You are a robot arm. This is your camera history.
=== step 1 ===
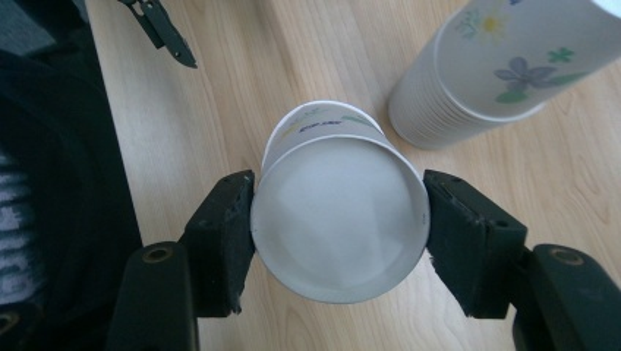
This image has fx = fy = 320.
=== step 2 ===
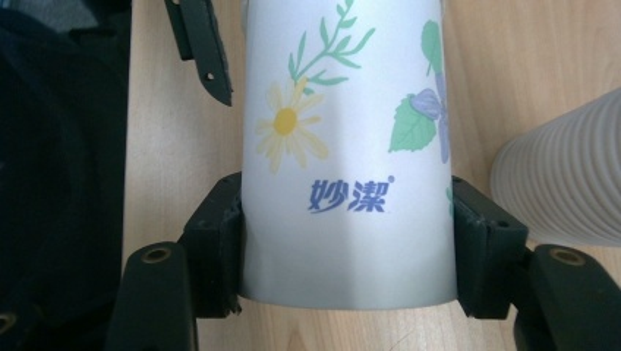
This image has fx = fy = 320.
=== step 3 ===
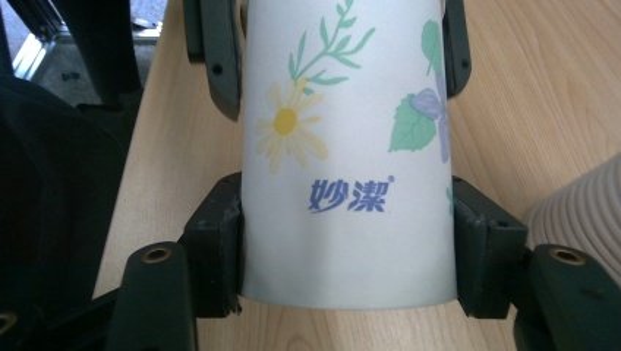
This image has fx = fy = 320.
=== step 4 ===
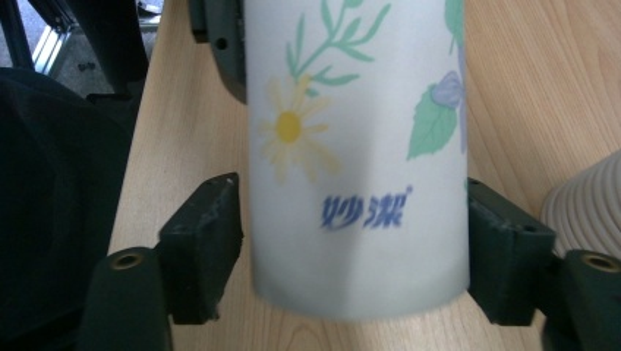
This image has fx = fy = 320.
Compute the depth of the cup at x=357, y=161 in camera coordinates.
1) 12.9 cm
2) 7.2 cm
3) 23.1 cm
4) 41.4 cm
2)
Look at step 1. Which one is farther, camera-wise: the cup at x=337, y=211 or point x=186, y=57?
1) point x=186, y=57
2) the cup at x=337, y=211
1)
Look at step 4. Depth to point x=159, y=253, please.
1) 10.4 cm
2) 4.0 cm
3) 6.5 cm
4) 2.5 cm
3)
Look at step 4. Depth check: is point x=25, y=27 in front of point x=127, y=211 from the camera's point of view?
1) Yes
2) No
2)
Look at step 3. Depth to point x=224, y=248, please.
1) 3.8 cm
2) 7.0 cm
2)
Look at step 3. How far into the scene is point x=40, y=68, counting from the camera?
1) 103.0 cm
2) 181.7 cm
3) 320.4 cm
1)
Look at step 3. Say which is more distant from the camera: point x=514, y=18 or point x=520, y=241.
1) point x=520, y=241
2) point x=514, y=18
2)
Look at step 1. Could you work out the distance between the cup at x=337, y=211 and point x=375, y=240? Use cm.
1.4 cm
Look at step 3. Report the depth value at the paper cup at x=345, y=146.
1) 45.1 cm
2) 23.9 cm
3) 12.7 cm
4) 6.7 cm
4)
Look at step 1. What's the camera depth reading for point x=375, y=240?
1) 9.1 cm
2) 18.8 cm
1)
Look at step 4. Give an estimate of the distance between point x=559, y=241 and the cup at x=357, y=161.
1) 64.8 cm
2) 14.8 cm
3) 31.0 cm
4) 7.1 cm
2)
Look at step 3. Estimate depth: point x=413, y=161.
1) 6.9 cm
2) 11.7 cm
1)
